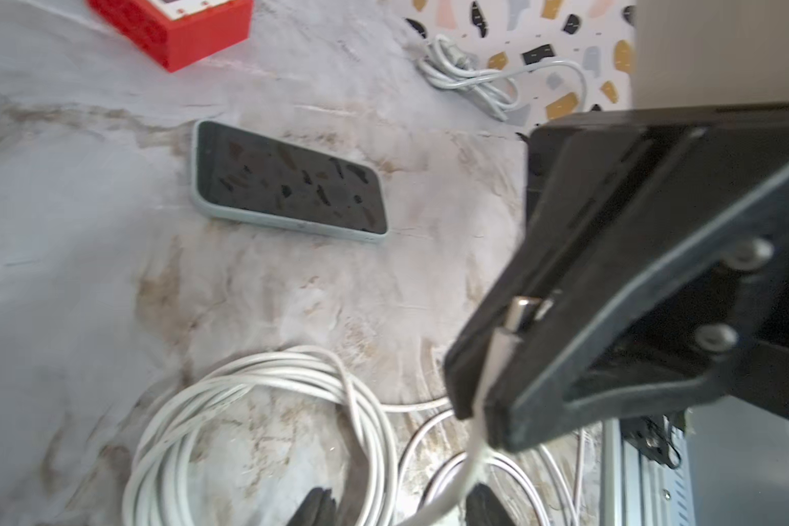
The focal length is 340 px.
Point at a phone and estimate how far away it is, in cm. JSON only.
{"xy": [260, 179], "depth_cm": 24.9}
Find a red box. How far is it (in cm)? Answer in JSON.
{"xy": [178, 43], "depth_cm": 25.0}
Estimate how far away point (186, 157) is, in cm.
23.8
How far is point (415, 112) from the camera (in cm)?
40.7
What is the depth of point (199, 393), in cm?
18.6
